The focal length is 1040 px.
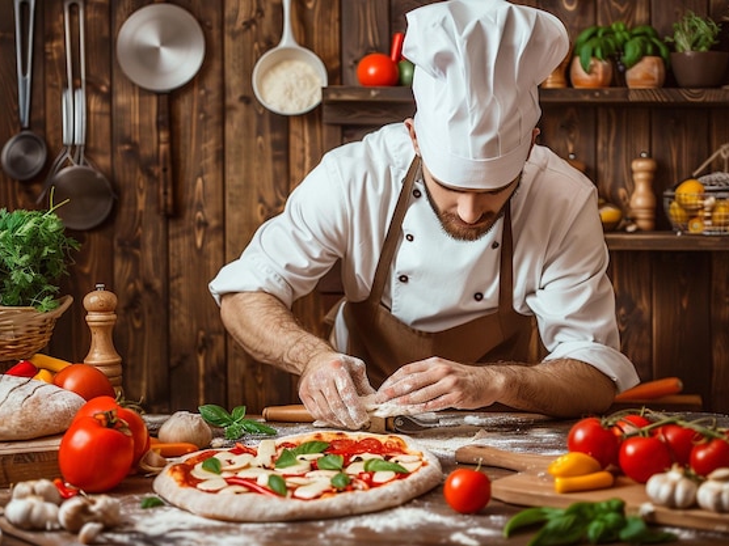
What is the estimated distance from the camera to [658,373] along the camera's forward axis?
157 inches

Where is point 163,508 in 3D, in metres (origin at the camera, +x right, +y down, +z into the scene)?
(-0.32, 0.37, 1.63)

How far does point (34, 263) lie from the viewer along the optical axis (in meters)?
2.43

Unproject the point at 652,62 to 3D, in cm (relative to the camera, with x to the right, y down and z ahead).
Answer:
(102, -75, 368)

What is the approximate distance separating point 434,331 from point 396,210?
1.14 feet

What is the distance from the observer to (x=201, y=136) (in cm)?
400

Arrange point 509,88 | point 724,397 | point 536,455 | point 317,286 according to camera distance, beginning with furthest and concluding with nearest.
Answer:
1. point 724,397
2. point 317,286
3. point 509,88
4. point 536,455

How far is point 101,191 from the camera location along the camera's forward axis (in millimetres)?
3983

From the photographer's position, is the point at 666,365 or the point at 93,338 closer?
the point at 93,338

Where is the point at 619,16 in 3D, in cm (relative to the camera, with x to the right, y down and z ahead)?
(96, -97, 390)

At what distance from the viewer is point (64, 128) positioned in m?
3.95

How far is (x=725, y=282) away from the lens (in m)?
3.94

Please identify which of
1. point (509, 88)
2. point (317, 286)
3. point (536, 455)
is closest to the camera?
point (536, 455)

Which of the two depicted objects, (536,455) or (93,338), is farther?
(93,338)

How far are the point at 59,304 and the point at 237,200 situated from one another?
4.89 feet

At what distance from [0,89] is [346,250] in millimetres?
1949

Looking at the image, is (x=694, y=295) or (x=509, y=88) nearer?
(x=509, y=88)

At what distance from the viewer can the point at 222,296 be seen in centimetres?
269

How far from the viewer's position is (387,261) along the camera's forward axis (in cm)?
271

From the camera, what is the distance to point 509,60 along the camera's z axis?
2.27 metres

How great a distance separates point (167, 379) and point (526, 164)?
1.96 meters

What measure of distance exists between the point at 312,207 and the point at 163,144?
146cm

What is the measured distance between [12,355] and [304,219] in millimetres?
792
